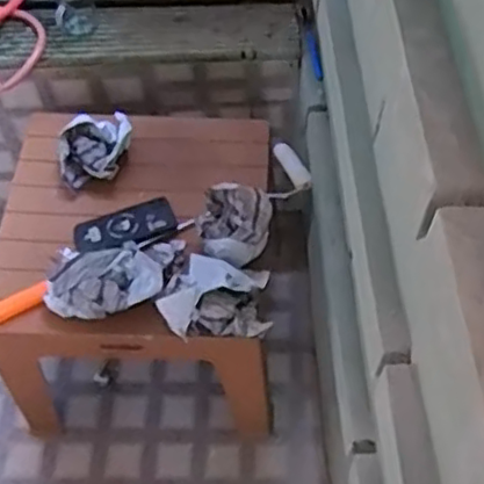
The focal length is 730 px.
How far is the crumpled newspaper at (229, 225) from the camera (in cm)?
118.8
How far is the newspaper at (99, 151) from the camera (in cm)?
131.0
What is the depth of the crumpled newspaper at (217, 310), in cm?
113.5
